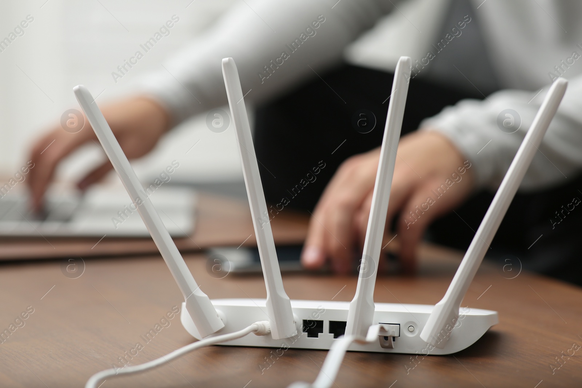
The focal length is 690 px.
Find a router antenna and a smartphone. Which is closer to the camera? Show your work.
Router antenna: at (259, 209), depth ~ 40.6 cm
Smartphone: at (251, 260), depth ~ 63.9 cm
Compare the depths: 40.6 < 63.9
Closer: router antenna
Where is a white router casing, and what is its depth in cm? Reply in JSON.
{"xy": [338, 312], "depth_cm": 43.0}
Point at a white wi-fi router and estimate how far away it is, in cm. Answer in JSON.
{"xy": [333, 315], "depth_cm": 43.1}
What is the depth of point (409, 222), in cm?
64.6
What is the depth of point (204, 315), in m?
0.428
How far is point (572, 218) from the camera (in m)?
0.862
